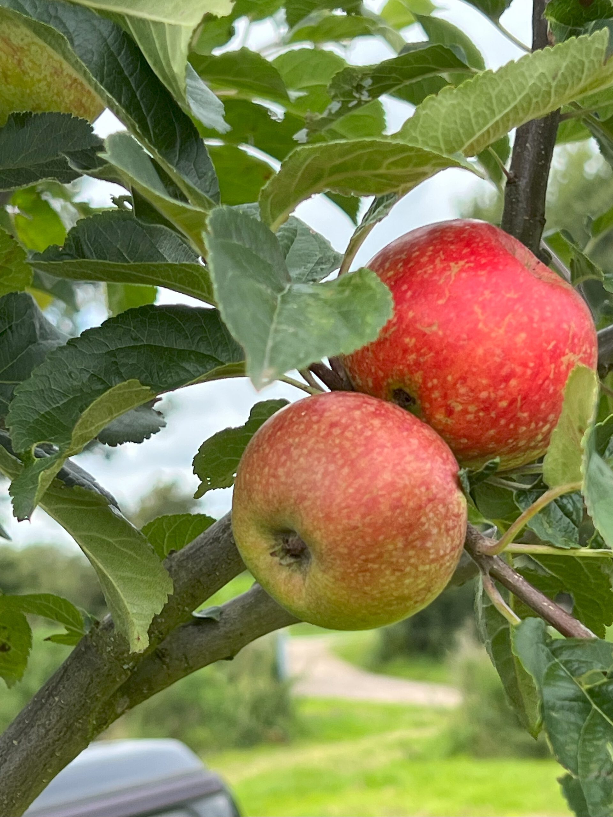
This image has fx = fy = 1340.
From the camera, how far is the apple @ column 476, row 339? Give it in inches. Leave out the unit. 15.2
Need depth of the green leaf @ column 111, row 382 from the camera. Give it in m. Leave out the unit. 0.398
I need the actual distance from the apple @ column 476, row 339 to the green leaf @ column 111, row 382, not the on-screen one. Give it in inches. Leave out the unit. 4.3
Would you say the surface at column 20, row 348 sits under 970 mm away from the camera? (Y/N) Y
